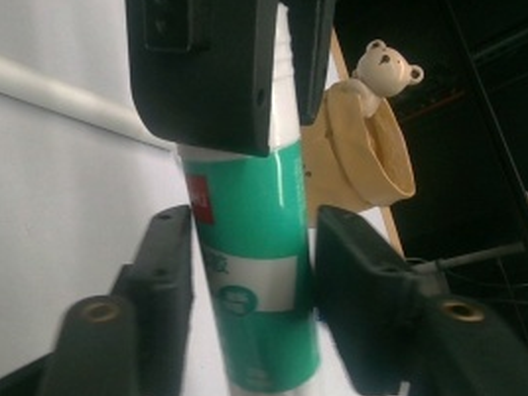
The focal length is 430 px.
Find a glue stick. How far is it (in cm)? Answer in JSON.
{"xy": [245, 188], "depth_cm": 7.9}
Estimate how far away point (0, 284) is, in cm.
13.8
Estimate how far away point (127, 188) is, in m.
0.192
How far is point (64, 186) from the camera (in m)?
0.167
